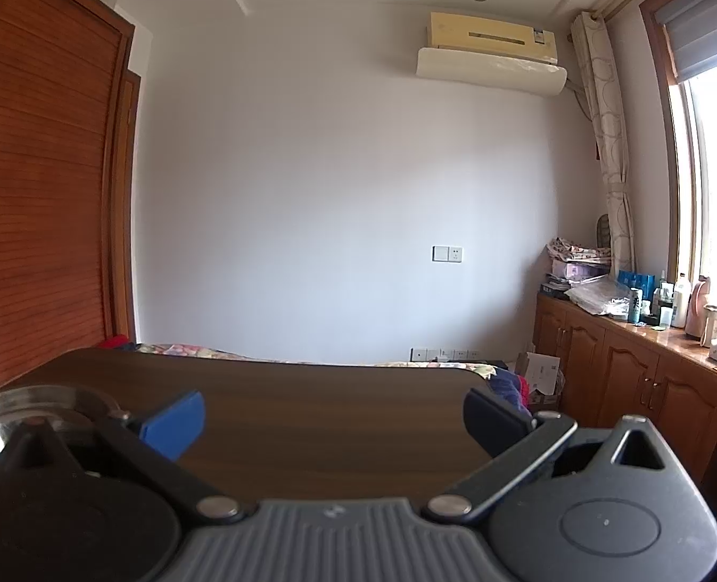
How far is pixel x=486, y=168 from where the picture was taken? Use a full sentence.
Pixel x=486, y=168 lies at roughly 2.06 meters from the camera.
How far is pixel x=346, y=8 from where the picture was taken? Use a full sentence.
Pixel x=346, y=8 lies at roughly 1.96 meters from the camera.
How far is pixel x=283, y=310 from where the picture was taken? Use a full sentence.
Pixel x=283, y=310 lies at roughly 2.23 meters from the camera.
